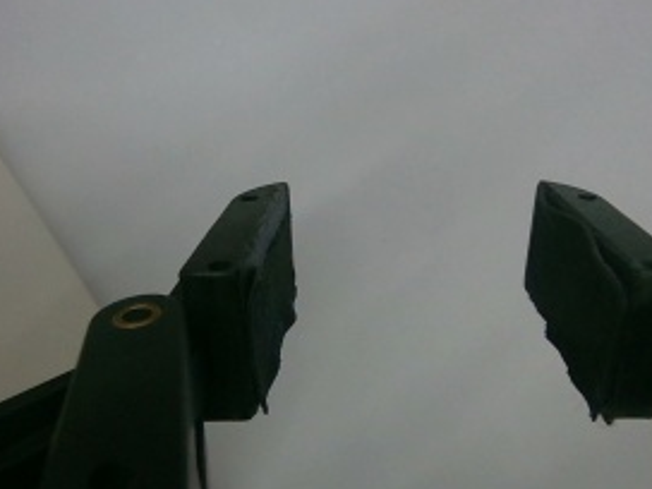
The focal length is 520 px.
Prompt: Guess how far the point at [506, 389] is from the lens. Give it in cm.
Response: 22.4 centimetres

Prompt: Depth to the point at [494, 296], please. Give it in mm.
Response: 231 millimetres

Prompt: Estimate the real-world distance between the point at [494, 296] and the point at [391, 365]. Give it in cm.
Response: 5.7 centimetres

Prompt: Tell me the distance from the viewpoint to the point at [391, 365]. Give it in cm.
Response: 22.7 centimetres

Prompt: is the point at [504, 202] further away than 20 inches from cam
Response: No

